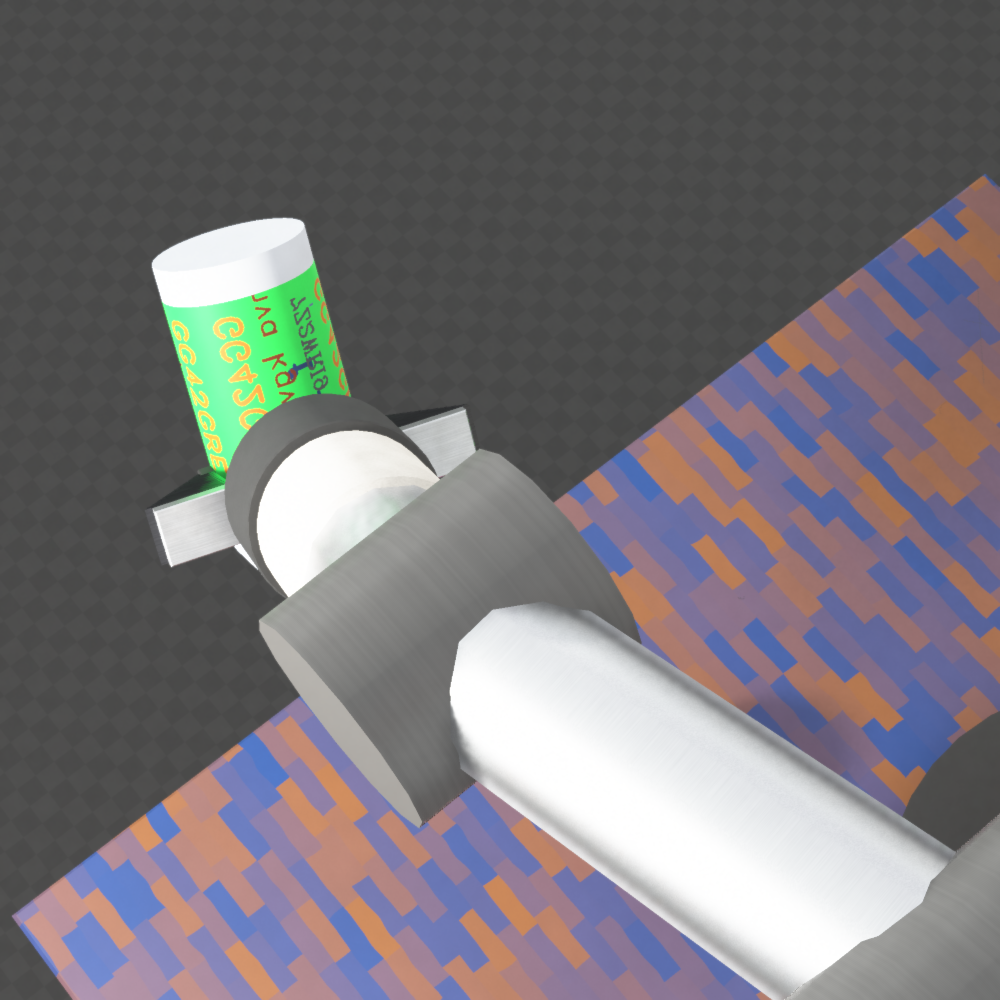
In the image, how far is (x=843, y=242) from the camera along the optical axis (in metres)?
2.137

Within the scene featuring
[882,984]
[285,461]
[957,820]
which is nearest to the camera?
[882,984]

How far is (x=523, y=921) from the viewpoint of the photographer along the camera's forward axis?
1.287 m

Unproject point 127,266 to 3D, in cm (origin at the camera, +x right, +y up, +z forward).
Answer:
(-32.1, 20.1, 217.5)

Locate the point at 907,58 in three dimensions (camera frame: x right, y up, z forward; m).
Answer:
(0.357, 0.386, 2.207)

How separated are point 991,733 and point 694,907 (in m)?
0.592

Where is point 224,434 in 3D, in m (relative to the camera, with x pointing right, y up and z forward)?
(-0.113, 0.027, 1.031)

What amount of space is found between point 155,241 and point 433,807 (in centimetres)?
144.1

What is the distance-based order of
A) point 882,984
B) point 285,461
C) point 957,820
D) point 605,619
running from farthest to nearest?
point 957,820 → point 285,461 → point 605,619 → point 882,984

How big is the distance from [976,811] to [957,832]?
0.015 m

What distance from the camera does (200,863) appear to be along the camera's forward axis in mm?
1312

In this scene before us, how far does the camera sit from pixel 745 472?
138.1 cm

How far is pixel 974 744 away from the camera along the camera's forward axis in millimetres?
1290

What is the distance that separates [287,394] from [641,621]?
1.253ft

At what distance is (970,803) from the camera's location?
1284 mm

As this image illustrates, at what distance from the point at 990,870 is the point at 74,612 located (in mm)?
1440

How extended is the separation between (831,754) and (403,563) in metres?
0.561

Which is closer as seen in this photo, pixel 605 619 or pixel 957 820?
pixel 605 619

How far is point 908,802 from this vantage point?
127.8 cm

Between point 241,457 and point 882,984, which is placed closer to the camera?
point 882,984

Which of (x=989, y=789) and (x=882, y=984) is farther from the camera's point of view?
(x=989, y=789)

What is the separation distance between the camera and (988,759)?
1.290 metres

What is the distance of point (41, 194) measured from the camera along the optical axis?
7.254ft
